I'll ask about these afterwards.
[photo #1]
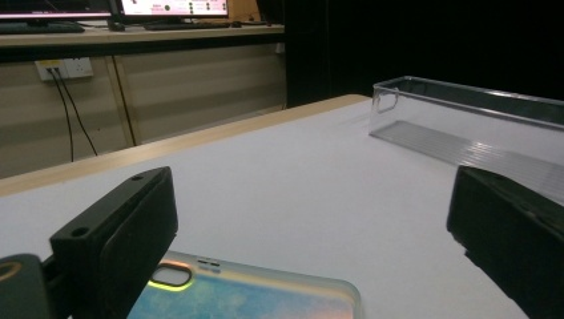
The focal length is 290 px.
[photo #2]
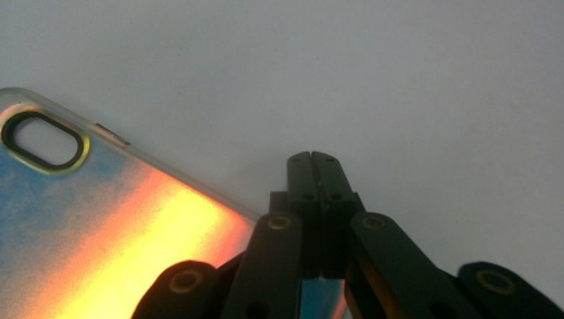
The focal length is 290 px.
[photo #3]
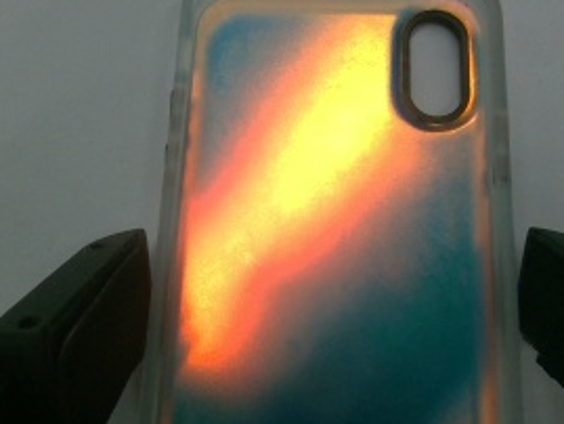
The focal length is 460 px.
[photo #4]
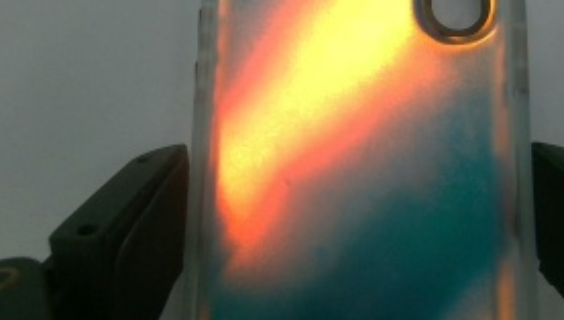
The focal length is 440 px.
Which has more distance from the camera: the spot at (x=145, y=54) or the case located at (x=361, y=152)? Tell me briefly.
The spot at (x=145, y=54) is further.
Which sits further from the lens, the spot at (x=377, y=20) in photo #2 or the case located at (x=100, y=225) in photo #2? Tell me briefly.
The spot at (x=377, y=20) in photo #2 is the more distant one.
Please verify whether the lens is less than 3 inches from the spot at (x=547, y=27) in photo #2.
no
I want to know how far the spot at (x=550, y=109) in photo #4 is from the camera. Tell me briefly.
Around 4.1 inches.
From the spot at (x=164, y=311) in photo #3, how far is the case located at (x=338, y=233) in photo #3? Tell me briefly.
The distance is about 1.5 inches.
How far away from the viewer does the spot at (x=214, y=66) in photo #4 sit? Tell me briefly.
Its depth is about 3.6 inches.
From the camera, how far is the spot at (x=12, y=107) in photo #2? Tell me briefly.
4.4 inches.
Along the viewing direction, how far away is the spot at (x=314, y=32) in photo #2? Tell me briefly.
Approximately 5.4 inches.
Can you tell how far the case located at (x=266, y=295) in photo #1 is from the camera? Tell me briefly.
That's 7.4 inches.
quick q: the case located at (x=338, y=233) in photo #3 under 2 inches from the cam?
no
